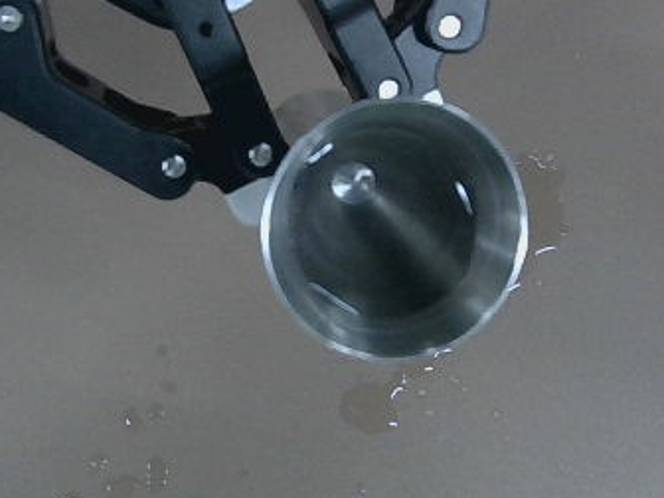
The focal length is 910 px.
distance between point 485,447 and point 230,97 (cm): 21.6
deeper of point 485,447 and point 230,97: point 485,447
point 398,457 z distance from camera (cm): 36.2
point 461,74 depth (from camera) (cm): 37.1
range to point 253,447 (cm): 36.0
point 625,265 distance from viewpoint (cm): 37.0
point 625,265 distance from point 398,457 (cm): 12.0
